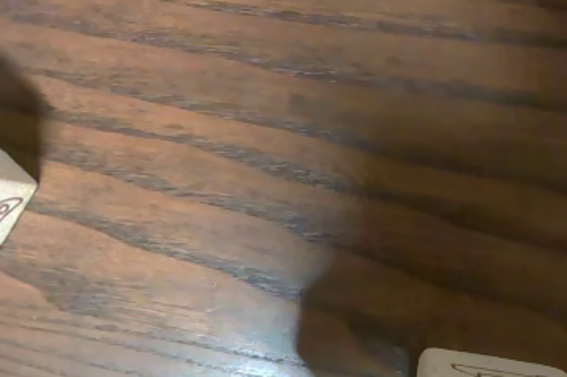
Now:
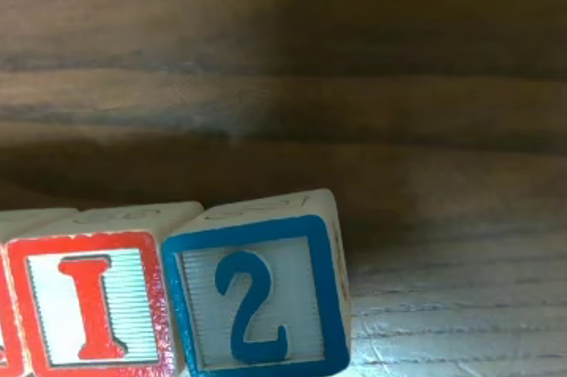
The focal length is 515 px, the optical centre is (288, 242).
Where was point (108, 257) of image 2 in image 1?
moved
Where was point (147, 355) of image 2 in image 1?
out of view
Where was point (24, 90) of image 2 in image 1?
out of view
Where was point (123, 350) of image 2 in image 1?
out of view
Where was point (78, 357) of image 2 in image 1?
out of view
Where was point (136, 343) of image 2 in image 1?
out of view
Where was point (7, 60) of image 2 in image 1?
out of view
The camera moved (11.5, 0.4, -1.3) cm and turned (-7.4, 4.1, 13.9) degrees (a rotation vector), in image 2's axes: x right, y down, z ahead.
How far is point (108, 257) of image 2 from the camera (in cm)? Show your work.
Same point in image 1: it moved, so can't triangulate
Depth ≈ 9.1 cm
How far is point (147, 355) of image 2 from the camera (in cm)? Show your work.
Same point in image 1: out of view, so can't triangulate
Depth ≈ 9.5 cm
